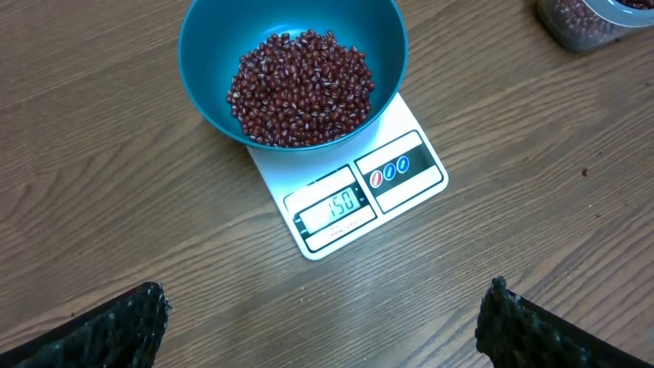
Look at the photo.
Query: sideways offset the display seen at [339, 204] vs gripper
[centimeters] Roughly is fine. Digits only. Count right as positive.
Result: 1
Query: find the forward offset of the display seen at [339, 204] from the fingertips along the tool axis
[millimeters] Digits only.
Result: 189
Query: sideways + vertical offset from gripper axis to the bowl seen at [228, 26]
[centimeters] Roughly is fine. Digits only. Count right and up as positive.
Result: -8, 7
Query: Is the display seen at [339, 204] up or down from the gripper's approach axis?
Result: down
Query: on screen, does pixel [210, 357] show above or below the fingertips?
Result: below
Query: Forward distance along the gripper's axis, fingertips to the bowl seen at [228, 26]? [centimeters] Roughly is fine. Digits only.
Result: 24
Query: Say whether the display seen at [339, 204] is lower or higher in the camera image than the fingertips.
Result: higher
